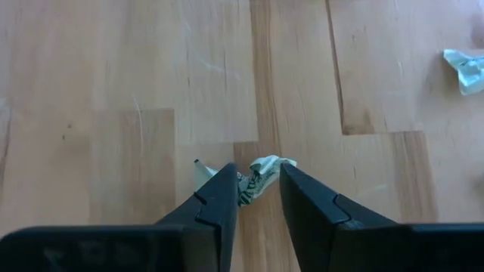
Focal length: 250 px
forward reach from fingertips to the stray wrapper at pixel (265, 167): 8 millimeters
